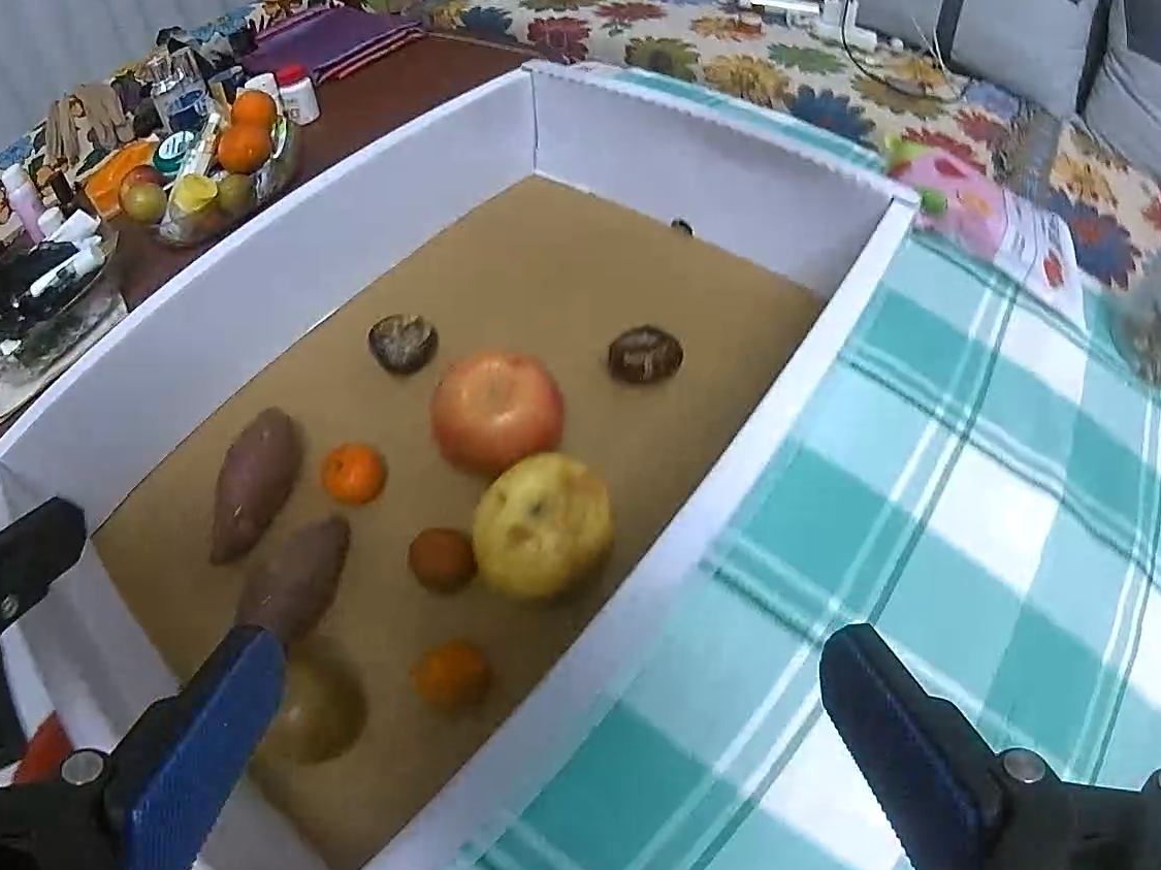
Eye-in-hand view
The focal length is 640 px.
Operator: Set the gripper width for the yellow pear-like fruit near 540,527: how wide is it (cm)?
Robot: 6.2 cm
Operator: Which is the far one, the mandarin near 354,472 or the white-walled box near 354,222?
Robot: the white-walled box
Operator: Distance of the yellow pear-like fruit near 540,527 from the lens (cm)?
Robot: 26.2 cm
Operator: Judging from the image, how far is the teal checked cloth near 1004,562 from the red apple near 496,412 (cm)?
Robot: 29.2 cm
